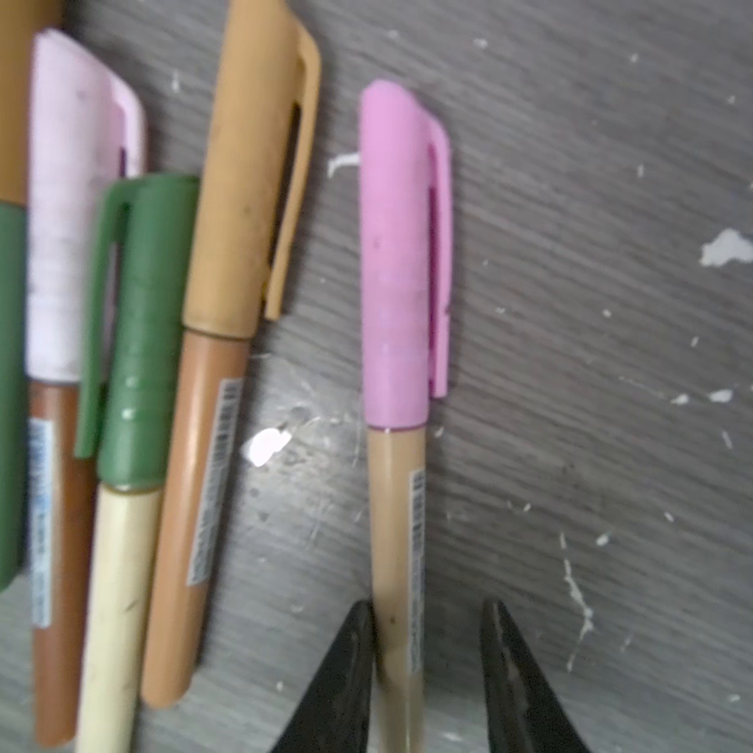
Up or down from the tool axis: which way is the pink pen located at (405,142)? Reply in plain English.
For pointing at the pink pen located at (405,142), the required vertical shift in the gripper frame is up.

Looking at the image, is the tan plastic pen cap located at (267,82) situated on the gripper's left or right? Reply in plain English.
To center on the tan plastic pen cap located at (267,82), the arm must translate left.

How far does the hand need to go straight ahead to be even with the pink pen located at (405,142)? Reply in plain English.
The along-axis distance from the fingertips to the pink pen located at (405,142) works out to 0.8 in.

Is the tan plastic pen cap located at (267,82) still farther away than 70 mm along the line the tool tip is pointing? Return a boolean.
False

